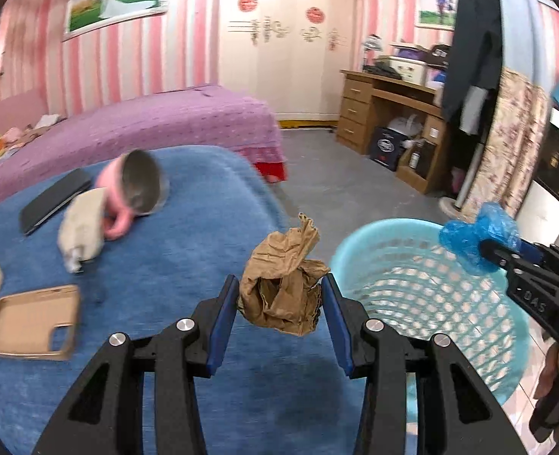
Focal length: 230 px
Q1. Estimate the distance from the camera to point (264,220). No need to be exact.
A1. 26 centimetres

Q2. Report the depth value at point (284,272). No need to be exact.
A2. 10 centimetres

Q3. Which one's nearer, point (148,197) or point (108,152)?
A3. point (148,197)

Q4. I'm wondering how far point (263,394) is from point (148,197). No need to be exact.
A4. 26 centimetres

Q5. i need the depth for point (115,199)
No need to be exact.
A5. 20 centimetres

